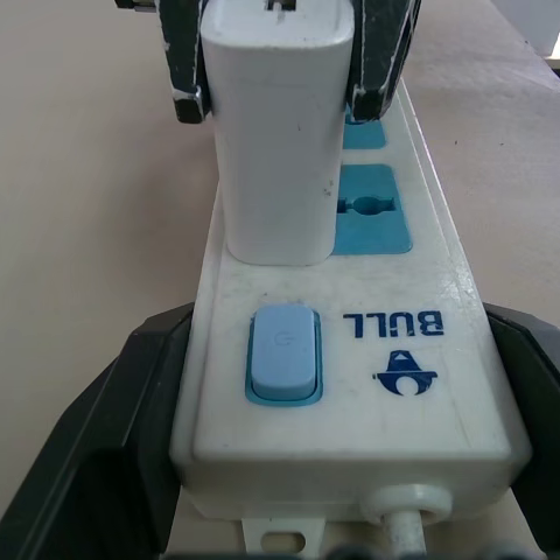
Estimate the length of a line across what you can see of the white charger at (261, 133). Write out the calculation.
True size: about 2.1 cm
Opposite edges: (215, 133), (342, 133)
Size in pixels = 342 - 215 = 127 px
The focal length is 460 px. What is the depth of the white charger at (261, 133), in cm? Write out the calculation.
Depth = focal length * true size / size in pixels = 460 * 2.1 / 127 = 7.6 cm
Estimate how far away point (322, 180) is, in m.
0.084
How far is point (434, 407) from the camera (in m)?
0.076
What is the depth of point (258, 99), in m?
0.068
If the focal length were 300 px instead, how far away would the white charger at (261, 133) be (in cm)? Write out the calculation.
Depth = focal length * true size / size in pixels = 300 * 2.1 / 127 = 5.0 cm
